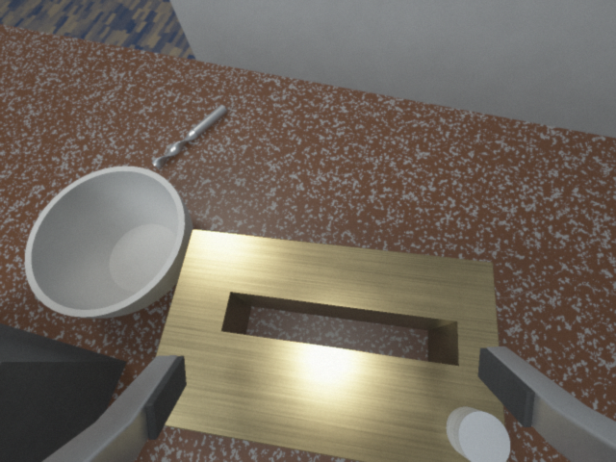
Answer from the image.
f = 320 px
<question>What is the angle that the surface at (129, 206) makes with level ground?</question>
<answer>57°</answer>
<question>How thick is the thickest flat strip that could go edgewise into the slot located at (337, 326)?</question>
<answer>1.8cm</answer>
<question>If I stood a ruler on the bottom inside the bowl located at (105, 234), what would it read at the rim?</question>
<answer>3.7cm</answer>
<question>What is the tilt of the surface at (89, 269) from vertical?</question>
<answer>37°</answer>
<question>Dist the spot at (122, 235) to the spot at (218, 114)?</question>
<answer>10.9cm</answer>
